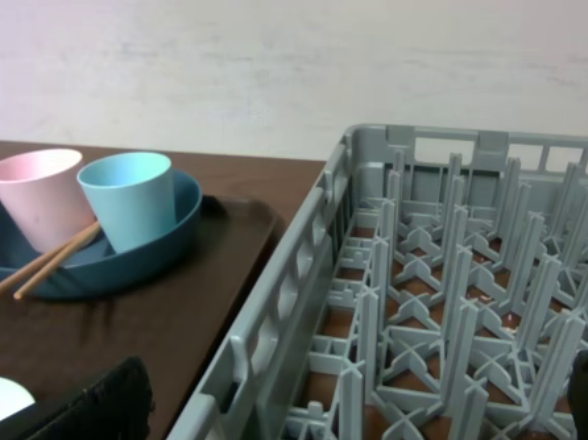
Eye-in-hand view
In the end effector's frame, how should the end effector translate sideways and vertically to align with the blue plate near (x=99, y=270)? Left 19.9cm, then down 9.4cm.
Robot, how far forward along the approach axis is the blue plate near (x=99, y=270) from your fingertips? 22.0cm.
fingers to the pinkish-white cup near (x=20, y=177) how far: 42.7cm.
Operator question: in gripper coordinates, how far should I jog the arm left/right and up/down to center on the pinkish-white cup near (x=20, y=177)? Left 30.2cm, then down 4.1cm.
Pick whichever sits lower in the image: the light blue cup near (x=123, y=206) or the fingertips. The fingertips.
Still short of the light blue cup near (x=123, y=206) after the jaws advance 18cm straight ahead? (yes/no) Yes.
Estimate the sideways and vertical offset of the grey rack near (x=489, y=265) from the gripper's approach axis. Right 12.6cm, then down 11.6cm.
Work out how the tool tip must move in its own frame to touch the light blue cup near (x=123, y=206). Left 18.9cm, then down 5.3cm, then forward 25.8cm.
